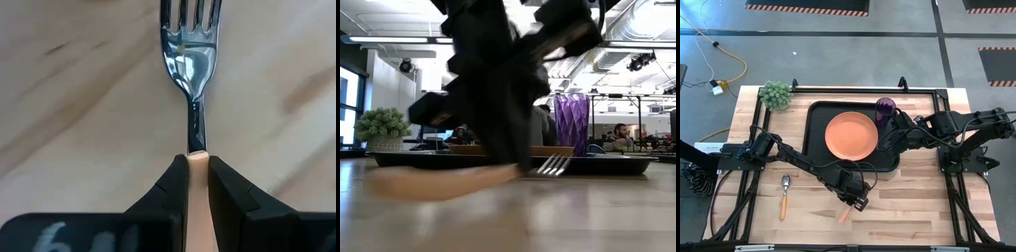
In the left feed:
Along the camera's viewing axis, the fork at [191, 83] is 4.0 in out.
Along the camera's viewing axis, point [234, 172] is 3.4 in out.
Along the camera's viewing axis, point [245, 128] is 5.0 in out.
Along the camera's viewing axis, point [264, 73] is 4.6 in out.
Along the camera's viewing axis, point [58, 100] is 3.6 in out.
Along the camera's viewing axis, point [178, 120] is 4.4 in out.
